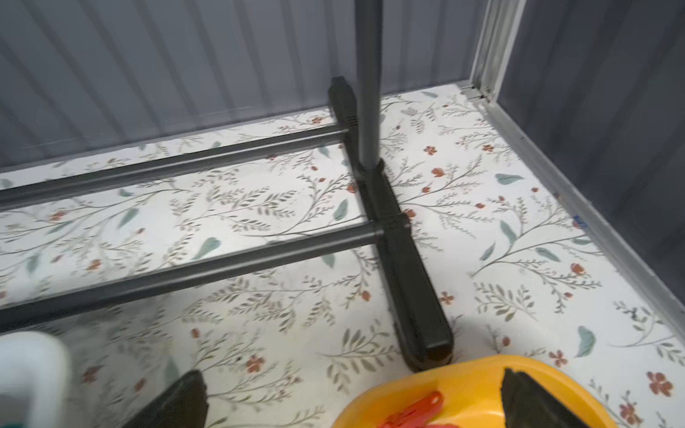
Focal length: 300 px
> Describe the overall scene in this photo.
A dark metal rack base stands on a white surface printed with leaves, branches and small reddish flowers. Grey ribbed panels enclose the back and right side. Parts of a yellow-orange container holding something red and a blurry white object show along the lower edge.
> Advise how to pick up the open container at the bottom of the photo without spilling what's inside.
Grip the rim and keep it level.
> From this vantage point, how far off is point [220, 134]? No need to be exact.
47 cm
